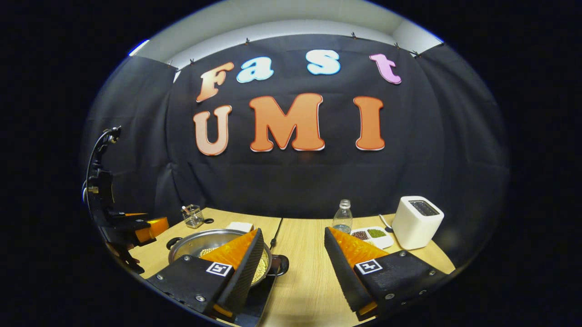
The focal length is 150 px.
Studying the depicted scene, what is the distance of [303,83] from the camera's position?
579 mm

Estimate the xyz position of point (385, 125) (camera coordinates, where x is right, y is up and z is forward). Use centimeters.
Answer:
(43.3, 21.7, 57.1)

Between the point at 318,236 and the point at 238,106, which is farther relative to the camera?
the point at 238,106

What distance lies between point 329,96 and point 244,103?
0.40 metres

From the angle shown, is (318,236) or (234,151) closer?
(318,236)

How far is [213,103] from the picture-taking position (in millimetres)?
636

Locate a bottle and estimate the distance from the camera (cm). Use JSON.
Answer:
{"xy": [342, 217], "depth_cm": 37.2}

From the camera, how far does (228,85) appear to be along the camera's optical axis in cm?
61.6

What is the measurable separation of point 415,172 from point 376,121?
1.291ft

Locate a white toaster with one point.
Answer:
[416,222]

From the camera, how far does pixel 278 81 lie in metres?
0.59

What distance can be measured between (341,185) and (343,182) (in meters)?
0.02

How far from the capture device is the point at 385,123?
56.9cm

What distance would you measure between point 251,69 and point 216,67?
0.26 metres

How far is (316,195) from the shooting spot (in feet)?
2.23

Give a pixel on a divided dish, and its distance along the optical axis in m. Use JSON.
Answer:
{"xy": [370, 235], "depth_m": 0.444}

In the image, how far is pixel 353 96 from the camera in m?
0.56

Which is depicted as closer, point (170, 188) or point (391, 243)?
point (391, 243)

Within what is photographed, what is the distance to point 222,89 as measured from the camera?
2.038 ft

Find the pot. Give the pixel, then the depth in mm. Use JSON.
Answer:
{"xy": [200, 243], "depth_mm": 256}

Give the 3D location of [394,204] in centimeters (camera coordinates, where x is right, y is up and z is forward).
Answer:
(55.5, -24.1, 64.1)
